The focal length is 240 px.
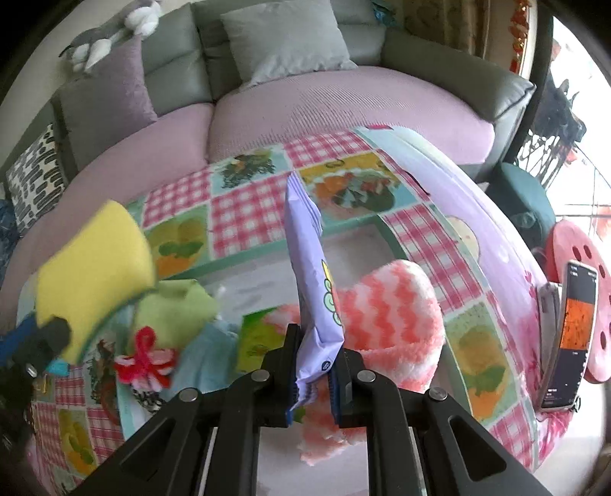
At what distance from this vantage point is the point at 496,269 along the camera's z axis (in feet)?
0.629

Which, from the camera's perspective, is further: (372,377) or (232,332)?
(232,332)

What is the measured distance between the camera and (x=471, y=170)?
567 mm

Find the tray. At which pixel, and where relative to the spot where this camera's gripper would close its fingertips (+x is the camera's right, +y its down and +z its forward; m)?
[267, 282], offset (-0.040, -0.024, 0.085)

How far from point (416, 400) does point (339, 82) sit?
0.696 m

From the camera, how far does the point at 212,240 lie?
256 mm

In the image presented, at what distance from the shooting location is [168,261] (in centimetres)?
24.8

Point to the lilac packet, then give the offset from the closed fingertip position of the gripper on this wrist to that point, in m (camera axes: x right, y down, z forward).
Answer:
(311, 275), offset (0.000, -0.034, -0.045)

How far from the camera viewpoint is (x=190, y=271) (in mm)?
206

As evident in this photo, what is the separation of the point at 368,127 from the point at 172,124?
568mm

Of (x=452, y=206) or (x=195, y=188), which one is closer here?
(x=452, y=206)

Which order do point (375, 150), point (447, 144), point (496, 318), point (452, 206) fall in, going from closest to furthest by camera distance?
point (496, 318)
point (452, 206)
point (375, 150)
point (447, 144)

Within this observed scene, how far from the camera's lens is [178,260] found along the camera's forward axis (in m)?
0.247

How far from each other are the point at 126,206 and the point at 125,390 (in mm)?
322

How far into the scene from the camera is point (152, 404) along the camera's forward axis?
0.140 m

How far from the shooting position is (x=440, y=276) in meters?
0.197

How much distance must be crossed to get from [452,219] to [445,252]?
5.1 cm

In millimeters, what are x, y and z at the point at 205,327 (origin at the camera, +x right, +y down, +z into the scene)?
(-79, 44, 162)

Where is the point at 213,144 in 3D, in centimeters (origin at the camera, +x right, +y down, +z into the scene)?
(-21.2, -27.5, 43.3)
